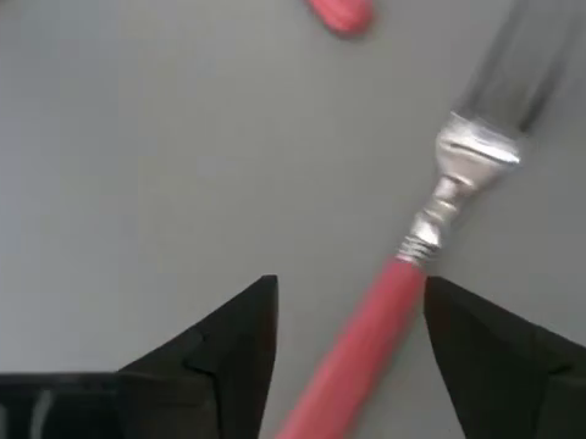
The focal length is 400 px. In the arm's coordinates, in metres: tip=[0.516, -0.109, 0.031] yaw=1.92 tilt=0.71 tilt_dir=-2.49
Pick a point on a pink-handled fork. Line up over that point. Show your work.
Pink-handled fork: pixel (413, 304)
Going straight down, the gripper lands at: (366, 302)
Gap right in the picture ~ 0.016 m
Gap up in the picture ~ 0.000 m
Picture right, in the arm's axes = (cos(yaw), sin(yaw)) = (cos(1.92), sin(1.92)) = (-0.342, 0.940)
Picture up, in the arm's axes = (-sin(yaw), cos(yaw)) = (-0.940, -0.342)
Move = gap right * picture right + gap up * picture up = 0.016 * (-0.342, 0.940) + 0.000 * (-0.940, -0.342) = (-0.005, 0.015) m
Goal = tip + move = (0.516, -0.109) + (-0.005, 0.015) = (0.511, -0.094) m
Distance to move = sqrt((-0.005)**2 + 0.015**2) = 0.016 m
Lined up to begin with (within 0.02 m)? 0.016 < 0.02, so yes
